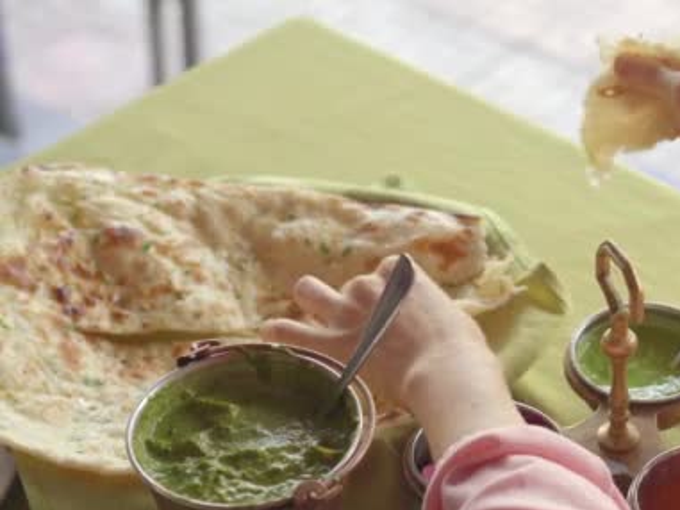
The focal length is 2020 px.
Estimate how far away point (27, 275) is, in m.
1.28
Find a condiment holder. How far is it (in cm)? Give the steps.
Position in the image: (620, 346)
Endpoints: (613, 243), (630, 482)
Apparent span = √((630 − 613)² + (482 − 243)²) = 240 px
Actual span ≈ 14.0 cm
Distance from the camera = focal length × actual span ÷ apparent span = 2020 × 14.0 ÷ 240 = 117.8 cm
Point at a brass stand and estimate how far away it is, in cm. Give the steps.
Position in the image: (614, 411)
Endpoints: (613, 243), (621, 487)
Apparent span = √((621 − 613)² + (487 − 243)²) = 244 px
Actual span ≈ 14.3 cm
Distance from the camera = focal length × actual span ÷ apparent span = 2020 × 14.3 ÷ 244 = 118.4 cm
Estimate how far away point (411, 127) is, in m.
1.54
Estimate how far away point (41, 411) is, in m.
1.20
